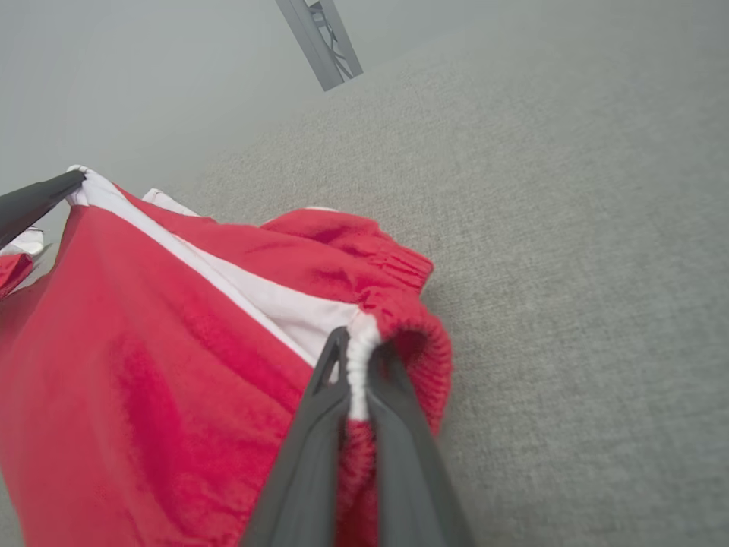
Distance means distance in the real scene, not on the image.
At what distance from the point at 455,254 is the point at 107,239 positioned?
0.187 meters

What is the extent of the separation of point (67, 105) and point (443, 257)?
78.2 centimetres

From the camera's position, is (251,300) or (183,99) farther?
(183,99)

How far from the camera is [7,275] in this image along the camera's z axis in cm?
35.4

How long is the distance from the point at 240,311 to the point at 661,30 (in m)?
0.218

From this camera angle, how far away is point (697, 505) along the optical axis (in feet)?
0.228

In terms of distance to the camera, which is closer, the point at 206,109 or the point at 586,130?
the point at 586,130

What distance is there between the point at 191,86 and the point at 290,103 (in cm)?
16.3

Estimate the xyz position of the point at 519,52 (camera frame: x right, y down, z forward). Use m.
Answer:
(0.085, -0.121, 0.205)

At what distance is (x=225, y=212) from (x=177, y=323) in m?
0.104

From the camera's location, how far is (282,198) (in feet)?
0.681

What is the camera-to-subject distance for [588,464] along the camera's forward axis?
0.081 m

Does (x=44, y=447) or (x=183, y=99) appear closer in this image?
(x=44, y=447)

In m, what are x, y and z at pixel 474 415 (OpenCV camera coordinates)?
(0.028, 0.036, 0.097)

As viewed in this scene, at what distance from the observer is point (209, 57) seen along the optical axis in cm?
57.1

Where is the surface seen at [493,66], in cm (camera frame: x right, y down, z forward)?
(7.1, -11.3, 20.4)

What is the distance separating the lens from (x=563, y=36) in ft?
0.646

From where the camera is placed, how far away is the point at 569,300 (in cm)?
10.4

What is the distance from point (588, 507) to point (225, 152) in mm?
325

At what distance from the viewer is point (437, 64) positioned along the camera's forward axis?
0.239m

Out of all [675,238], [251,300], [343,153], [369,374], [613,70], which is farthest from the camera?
[343,153]

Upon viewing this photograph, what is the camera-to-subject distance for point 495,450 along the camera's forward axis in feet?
0.297

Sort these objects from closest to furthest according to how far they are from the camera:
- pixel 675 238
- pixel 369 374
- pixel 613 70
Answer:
pixel 369 374 < pixel 675 238 < pixel 613 70
